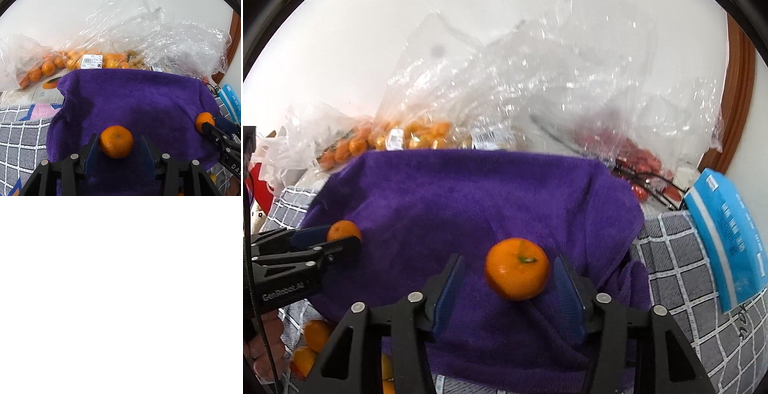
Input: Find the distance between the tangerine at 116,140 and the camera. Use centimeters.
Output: roughly 11 cm
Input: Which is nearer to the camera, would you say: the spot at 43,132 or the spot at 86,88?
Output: the spot at 43,132
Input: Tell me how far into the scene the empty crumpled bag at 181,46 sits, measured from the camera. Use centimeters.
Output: roughly 20 cm
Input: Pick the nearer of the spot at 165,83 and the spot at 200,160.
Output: the spot at 200,160
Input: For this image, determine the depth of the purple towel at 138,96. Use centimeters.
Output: roughly 20 cm
